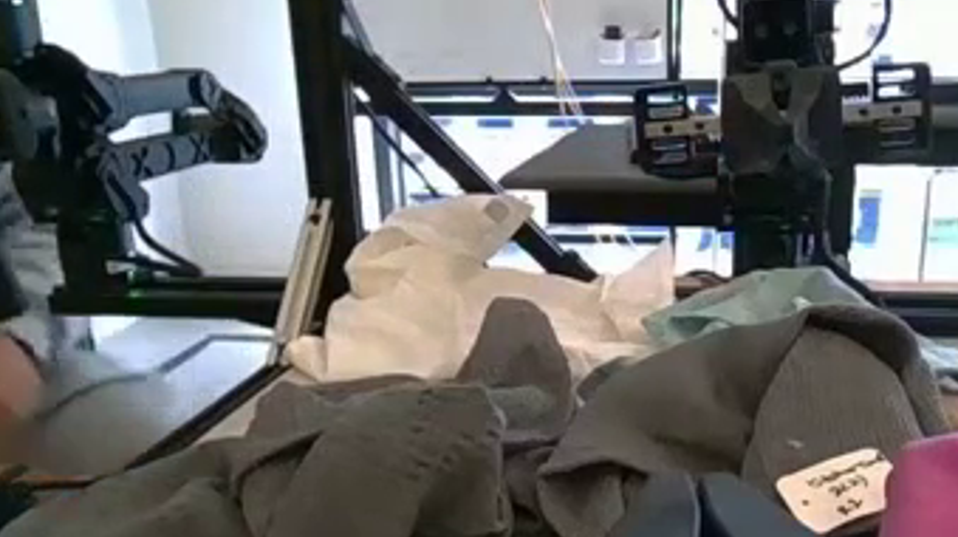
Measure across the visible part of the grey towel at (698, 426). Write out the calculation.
Actual span ≈ 19.6 cm
Edge pixels: (537, 481), (920, 353)
Span in pixels = √((920 − 537)² + (481 − 353)²) = 404 px
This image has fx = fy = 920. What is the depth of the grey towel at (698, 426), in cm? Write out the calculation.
Distance from the camera = focal length × actual span / span in pixels = 920 × 19.6 / 404 = 44.6 cm
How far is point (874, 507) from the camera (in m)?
0.383
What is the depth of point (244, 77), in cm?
320.1
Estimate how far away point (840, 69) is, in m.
0.565
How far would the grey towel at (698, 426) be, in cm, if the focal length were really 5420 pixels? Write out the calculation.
Distance from the camera = focal length × actual span / span in pixels = 5420 × 19.6 / 404 = 263.0 cm
